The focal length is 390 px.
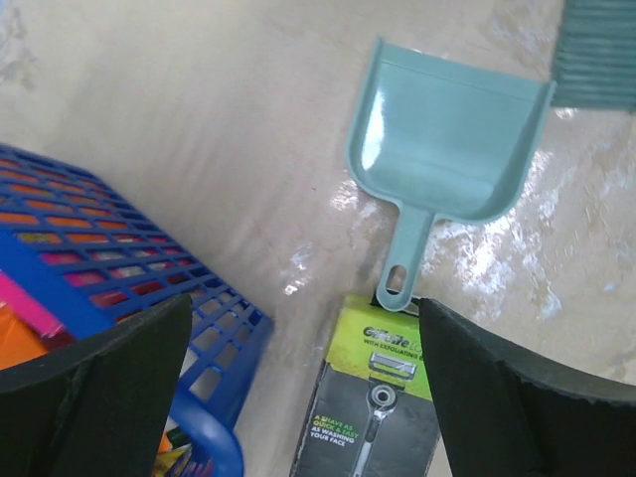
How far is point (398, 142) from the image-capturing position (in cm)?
32.3

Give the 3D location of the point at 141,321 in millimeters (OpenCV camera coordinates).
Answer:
(-53, 23, 113)

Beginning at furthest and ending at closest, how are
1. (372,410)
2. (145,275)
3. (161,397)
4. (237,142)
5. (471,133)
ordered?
1. (237,142)
2. (471,133)
3. (372,410)
4. (145,275)
5. (161,397)

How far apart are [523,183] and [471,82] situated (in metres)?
0.091

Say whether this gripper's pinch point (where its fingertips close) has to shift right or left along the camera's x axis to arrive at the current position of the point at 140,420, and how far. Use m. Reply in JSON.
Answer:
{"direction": "left", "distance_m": 0.043}

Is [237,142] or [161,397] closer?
[161,397]

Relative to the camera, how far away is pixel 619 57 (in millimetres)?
296

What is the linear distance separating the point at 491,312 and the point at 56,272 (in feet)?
0.999

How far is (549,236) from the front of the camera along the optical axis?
313mm

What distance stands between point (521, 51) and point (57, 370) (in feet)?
1.174

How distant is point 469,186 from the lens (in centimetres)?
31.8

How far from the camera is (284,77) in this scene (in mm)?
331

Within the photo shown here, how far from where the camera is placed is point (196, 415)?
148mm

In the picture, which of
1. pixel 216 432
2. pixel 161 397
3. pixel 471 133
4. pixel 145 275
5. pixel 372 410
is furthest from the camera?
pixel 471 133

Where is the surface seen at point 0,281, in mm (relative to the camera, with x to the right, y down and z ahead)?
(-155, 19, 183)

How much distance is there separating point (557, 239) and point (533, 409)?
0.957 feet

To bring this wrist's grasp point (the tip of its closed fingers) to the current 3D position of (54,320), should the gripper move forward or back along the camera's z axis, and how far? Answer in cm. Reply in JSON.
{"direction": "forward", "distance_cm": 3.6}

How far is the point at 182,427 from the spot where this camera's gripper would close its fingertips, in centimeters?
6.7

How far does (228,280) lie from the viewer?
351mm

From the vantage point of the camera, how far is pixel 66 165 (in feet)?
1.052

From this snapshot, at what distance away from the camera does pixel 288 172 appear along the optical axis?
0.337m

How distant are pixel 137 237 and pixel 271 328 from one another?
13.2 centimetres

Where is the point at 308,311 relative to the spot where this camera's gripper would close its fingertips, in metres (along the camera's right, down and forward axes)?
(-0.006, 0.037, 0.196)

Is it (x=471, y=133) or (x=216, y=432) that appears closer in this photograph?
(x=216, y=432)

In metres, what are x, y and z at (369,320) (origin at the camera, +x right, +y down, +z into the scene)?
(0.033, 0.058, 0.285)

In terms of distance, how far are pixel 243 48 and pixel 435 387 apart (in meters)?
0.318

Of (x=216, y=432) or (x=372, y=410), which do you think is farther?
(x=372, y=410)
